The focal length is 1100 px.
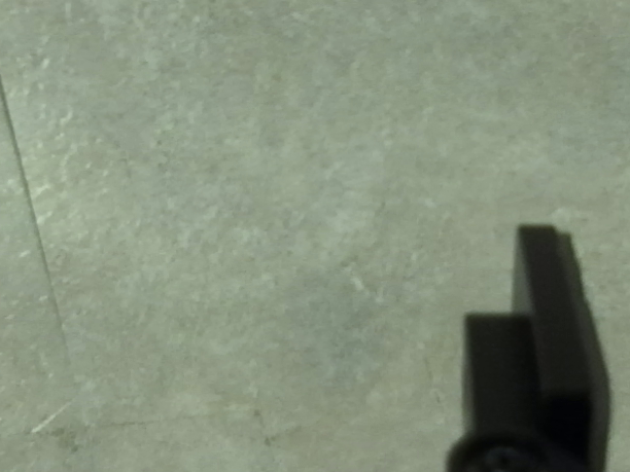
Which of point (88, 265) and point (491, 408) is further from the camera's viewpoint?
point (88, 265)

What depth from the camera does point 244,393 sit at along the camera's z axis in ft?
0.81

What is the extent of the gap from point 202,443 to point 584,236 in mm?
99

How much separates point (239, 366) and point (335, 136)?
59 millimetres

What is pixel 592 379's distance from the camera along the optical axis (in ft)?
0.37

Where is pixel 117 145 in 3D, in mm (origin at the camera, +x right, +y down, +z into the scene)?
(-38, -18, 220)

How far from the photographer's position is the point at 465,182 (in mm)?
221

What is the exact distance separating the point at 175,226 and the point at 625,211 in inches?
3.64

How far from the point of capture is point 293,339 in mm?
240

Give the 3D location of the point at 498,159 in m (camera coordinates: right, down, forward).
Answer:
(0.037, -0.015, 0.218)

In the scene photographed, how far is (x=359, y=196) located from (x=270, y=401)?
0.06m

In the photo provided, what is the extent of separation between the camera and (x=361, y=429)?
25.1 centimetres

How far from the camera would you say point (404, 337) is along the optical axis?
23.9cm

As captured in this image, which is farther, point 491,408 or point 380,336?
point 380,336

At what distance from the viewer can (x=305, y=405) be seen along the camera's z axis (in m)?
0.25

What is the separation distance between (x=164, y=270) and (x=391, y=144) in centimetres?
5.5

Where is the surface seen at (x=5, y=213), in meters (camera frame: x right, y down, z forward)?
(-0.062, -0.005, 0.228)

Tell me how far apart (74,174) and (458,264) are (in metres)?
0.08

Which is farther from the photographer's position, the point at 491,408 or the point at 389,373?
the point at 389,373

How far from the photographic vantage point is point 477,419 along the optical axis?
121mm

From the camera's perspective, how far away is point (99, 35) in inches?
8.26
